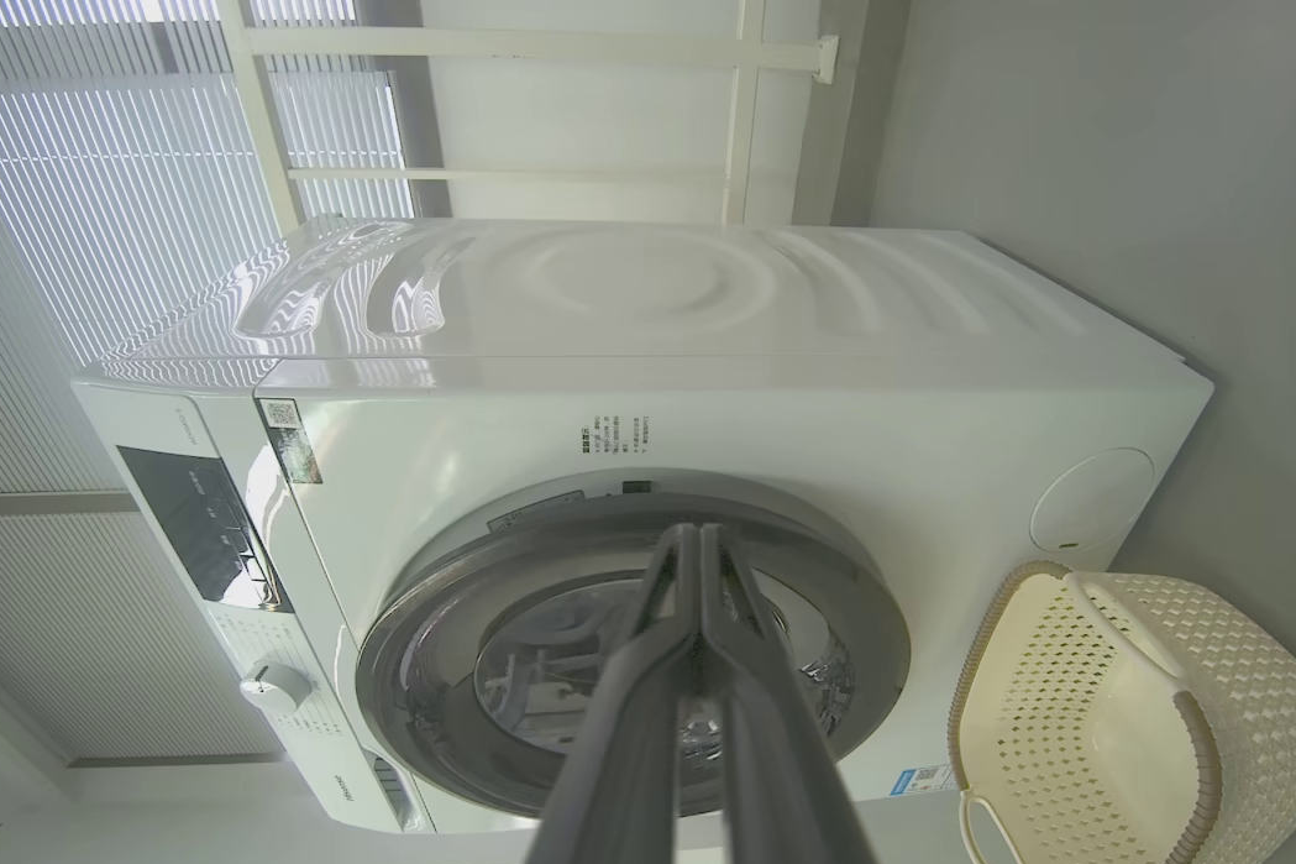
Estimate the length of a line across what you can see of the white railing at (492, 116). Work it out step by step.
Physical size ≈ 86.8 cm
Opposite edges: (246, 116), (754, 116)
Apparent size = 754 − 246 = 508 px
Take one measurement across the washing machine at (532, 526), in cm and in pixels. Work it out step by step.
Physical size ≈ 78.2 cm
Opposite edges: (149, 523), (1125, 533)
Apparent size = √((1125 − 149)² + (533 − 523)²) = 976 px
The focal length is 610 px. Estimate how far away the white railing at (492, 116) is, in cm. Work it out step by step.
Depth = focal length × physical size / apparent size = 610 × 86.8 / 508 = 104.2 cm
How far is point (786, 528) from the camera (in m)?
0.426
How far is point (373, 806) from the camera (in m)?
0.684
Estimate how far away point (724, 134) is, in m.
1.165
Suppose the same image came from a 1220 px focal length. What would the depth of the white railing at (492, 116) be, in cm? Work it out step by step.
Depth = focal length × physical size / apparent size = 1220 × 86.8 / 508 = 208.5 cm
